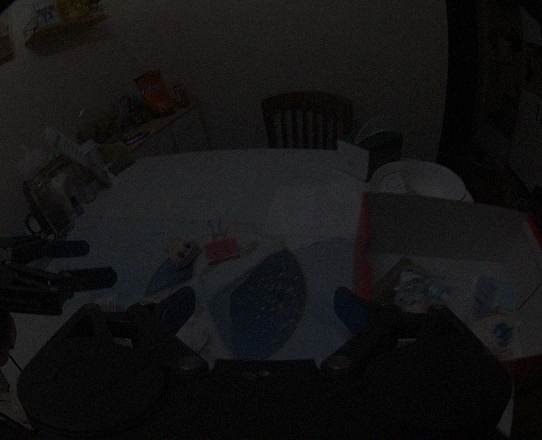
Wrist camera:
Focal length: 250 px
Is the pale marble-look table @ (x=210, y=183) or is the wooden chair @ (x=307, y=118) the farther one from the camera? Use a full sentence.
Out of the pale marble-look table @ (x=210, y=183) and the wooden chair @ (x=307, y=118), the one further from the camera is the wooden chair.
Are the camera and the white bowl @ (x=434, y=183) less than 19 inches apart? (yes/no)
Yes
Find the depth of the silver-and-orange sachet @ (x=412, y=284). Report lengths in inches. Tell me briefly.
The scene depth at the silver-and-orange sachet @ (x=412, y=284) is 9.9 inches.
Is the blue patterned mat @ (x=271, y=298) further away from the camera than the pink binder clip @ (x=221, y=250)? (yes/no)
No
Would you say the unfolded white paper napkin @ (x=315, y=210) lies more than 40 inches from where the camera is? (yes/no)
No
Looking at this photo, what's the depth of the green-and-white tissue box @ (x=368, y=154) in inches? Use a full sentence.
The distance between the lens and the green-and-white tissue box @ (x=368, y=154) is 17.9 inches.
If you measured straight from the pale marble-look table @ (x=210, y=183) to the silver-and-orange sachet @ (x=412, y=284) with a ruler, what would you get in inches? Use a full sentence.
The silver-and-orange sachet @ (x=412, y=284) lies at a distance from the pale marble-look table @ (x=210, y=183) of about 18.9 inches.
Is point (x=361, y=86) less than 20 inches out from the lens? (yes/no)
No
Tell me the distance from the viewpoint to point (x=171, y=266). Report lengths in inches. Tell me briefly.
Point (x=171, y=266) appears at a camera distance of 15.7 inches.
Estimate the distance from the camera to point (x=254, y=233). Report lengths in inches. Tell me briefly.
Point (x=254, y=233) appears at a camera distance of 16.9 inches.
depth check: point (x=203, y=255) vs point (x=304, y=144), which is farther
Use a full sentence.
Between point (x=304, y=144) and point (x=203, y=255), the one that lies farther from the camera is point (x=304, y=144).
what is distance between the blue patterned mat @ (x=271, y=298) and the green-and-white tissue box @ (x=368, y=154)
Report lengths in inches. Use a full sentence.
From the blue patterned mat @ (x=271, y=298) to the green-and-white tissue box @ (x=368, y=154) it is 13.1 inches.
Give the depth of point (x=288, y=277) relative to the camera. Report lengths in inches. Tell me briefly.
The camera is separated from point (x=288, y=277) by 13.9 inches.
